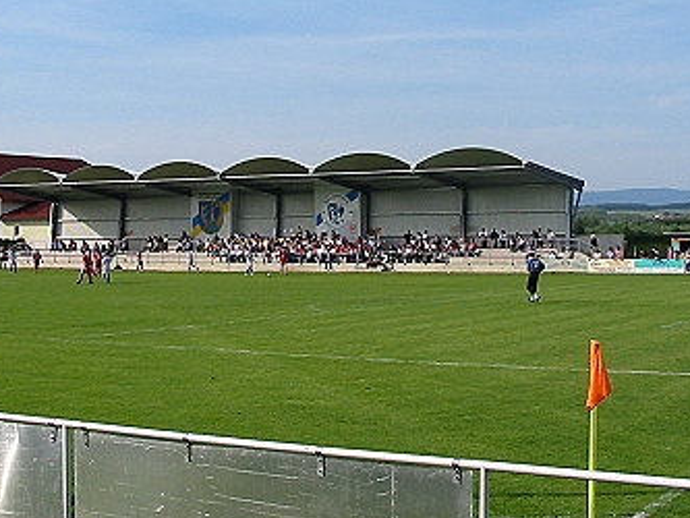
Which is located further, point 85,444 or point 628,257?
point 628,257

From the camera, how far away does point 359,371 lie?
1941 cm

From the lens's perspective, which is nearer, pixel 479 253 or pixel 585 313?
pixel 585 313

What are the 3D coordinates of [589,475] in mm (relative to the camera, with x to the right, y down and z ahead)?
(1338, 1185, 6594)

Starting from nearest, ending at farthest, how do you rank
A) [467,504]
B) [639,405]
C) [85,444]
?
[467,504] → [85,444] → [639,405]

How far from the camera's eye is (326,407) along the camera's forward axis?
15.4 meters

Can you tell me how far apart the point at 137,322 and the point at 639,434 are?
1882 centimetres

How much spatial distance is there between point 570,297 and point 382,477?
36.0 metres

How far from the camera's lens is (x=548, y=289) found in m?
49.1

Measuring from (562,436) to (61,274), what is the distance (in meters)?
59.9

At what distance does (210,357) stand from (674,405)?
9014mm

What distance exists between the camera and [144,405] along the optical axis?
15423mm

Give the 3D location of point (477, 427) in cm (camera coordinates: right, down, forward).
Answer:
(153, 195, 1381)

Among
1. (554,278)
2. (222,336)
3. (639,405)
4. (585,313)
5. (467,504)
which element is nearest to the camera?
(467,504)

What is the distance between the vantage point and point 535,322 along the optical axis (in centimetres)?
3014

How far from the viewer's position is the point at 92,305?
122 ft

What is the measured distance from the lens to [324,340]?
25.0 metres

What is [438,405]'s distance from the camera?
1561 cm

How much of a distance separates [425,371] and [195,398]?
4665 millimetres

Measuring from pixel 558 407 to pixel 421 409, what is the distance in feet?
5.87

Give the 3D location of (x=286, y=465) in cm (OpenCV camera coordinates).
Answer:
(-36, 128, 740)

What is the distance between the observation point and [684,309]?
3502cm

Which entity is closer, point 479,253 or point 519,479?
point 519,479
